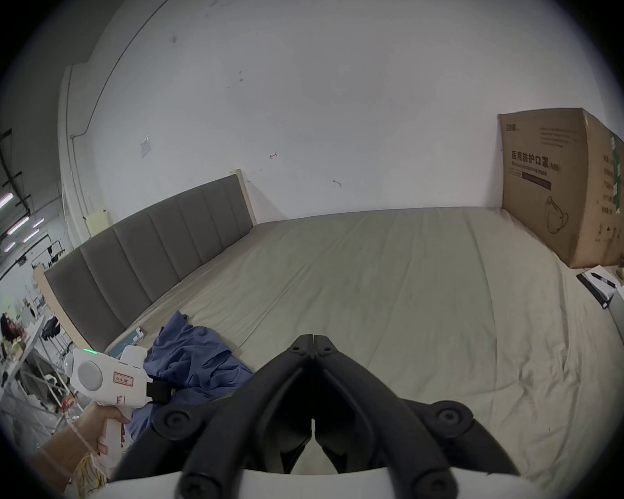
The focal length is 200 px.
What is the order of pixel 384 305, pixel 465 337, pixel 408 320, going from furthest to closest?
pixel 384 305
pixel 408 320
pixel 465 337

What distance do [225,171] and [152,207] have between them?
0.659 m

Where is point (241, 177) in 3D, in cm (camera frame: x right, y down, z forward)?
(-44.7, -46.1, 115.9)

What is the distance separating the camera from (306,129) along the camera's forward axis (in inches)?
36.11

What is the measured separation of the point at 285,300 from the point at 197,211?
675mm

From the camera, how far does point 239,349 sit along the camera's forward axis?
0.366 metres

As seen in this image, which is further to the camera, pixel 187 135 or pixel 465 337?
pixel 187 135

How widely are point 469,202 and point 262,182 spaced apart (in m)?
1.185

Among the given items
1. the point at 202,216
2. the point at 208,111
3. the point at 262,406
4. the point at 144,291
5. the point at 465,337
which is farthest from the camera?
the point at 208,111

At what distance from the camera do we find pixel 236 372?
0.995ft

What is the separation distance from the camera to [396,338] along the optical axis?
31.3cm

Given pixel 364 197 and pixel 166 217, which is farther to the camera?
pixel 364 197

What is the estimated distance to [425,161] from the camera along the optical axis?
805 millimetres

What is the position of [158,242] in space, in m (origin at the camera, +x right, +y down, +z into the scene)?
(-0.627, -0.033, 0.650)

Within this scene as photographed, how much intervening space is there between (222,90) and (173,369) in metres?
1.419

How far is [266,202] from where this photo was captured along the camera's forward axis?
1.202 m

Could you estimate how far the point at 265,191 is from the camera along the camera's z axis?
3.839 ft

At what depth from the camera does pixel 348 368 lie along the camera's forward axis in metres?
0.072

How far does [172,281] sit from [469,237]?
1169 millimetres

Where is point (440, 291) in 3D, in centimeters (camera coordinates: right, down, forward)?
(29.3, 9.3, 38.2)

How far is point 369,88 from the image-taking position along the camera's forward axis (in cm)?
72.2

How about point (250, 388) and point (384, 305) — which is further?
point (384, 305)

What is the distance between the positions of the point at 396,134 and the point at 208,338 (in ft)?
3.534
